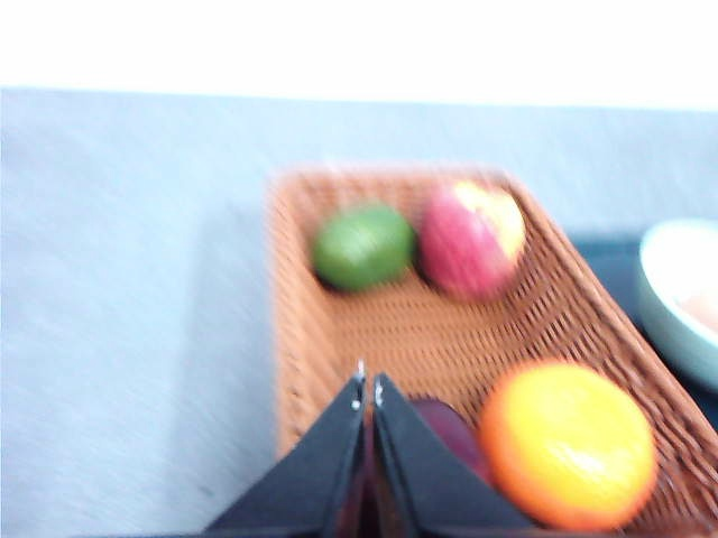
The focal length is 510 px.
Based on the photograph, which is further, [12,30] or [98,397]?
[12,30]

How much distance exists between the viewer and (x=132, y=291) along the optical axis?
365 millimetres

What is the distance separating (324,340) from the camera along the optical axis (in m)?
0.303

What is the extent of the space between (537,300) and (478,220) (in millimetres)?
70

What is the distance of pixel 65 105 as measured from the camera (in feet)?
1.949

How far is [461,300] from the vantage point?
0.372 metres

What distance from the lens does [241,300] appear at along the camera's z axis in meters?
0.367

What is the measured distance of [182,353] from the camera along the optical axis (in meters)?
0.324

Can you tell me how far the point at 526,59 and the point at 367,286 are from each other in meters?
0.508

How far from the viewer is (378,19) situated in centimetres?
63.1

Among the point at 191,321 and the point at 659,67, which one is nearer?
the point at 191,321

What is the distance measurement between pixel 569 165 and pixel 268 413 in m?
0.466

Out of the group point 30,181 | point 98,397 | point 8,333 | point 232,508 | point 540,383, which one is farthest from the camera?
point 30,181

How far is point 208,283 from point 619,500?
0.960ft

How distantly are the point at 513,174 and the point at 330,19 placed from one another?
0.293 m

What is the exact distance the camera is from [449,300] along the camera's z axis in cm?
37.1

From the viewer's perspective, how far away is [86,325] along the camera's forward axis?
0.335 meters

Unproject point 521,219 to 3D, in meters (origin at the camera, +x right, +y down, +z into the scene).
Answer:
(0.100, -0.033, 0.345)

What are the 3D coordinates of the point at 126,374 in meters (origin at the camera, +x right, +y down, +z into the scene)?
(-0.148, 0.064, 0.308)

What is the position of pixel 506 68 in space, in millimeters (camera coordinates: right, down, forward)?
(182, -273, 700)

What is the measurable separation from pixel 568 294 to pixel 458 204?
0.091 meters

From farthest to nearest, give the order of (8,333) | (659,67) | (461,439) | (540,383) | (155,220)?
(659,67)
(155,220)
(8,333)
(540,383)
(461,439)

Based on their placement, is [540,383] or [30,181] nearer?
[540,383]
